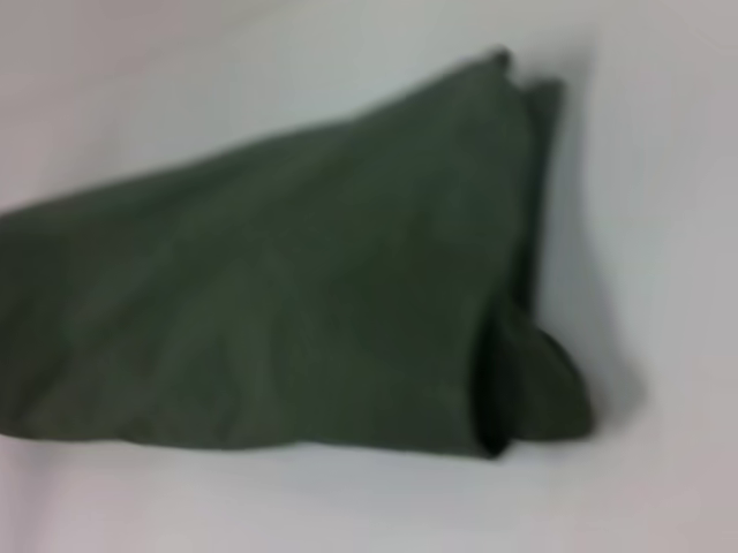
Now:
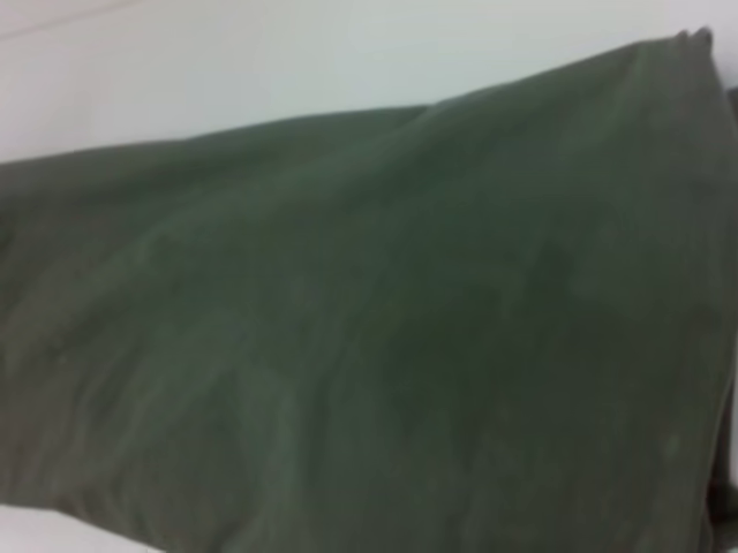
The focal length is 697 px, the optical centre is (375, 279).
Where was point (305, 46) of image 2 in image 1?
[275, 86]
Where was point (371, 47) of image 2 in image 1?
[321, 81]
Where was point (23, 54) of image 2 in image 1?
[65, 117]
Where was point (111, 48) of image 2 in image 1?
[133, 105]
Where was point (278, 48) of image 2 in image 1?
[256, 90]
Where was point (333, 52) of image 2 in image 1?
[296, 88]
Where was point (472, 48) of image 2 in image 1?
[389, 74]
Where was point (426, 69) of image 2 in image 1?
[359, 93]
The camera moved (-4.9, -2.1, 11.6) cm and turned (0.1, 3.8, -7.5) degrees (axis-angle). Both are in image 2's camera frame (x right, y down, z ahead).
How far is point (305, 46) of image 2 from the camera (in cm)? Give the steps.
Same point in image 1: (275, 86)
Lens distortion: small
Corrected for the turn = (275, 86) rotated by (-0.1, -3.8, 7.5) degrees = (254, 71)
Parallax in x = 254 - 305 = -51 px
Pixels from centre = 254 - 375 = -121 px
Depth = (focal length * move right - pixels from centre * move ahead) / parallax = (697 * (-4.9) - (-121) * 11.6) / (-51) = (-3415.3 - (-1403.6)) / (-51) = -2011.7 / (-51) = 39.4 cm
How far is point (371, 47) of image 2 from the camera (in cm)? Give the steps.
Same point in image 1: (321, 81)
Lens distortion: small
Corrected for the turn = (321, 81) rotated by (-0.1, -3.8, 7.5) degrees = (301, 73)
Parallax in x = 301 - 371 = -70 px
Pixels from centre = 301 - 375 = -74 px
Depth = (focal length * move right - pixels from centre * move ahead) / parallax = (697 * (-4.9) - (-74) * 11.6) / (-70) = (-3415.3 - (-858.4)) / (-70) = -2556.9 / (-70) = 36.5 cm
